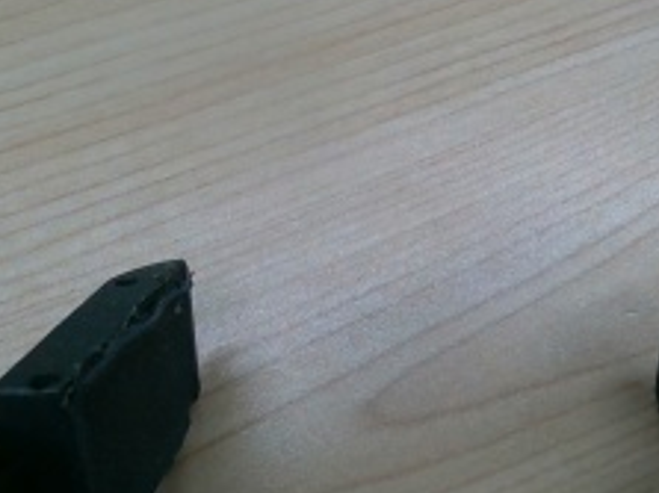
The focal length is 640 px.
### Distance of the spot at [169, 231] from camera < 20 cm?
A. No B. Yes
B.

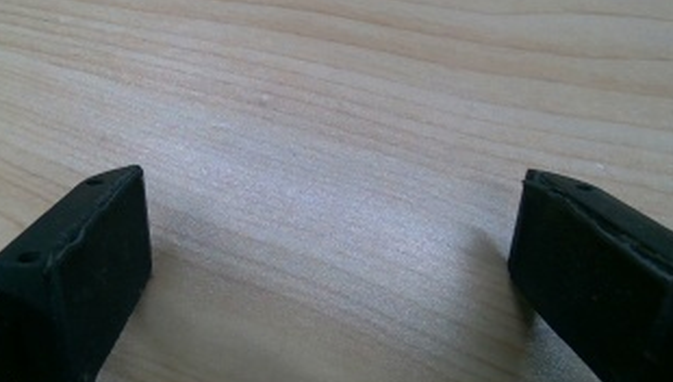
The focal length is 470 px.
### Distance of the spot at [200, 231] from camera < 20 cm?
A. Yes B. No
A.

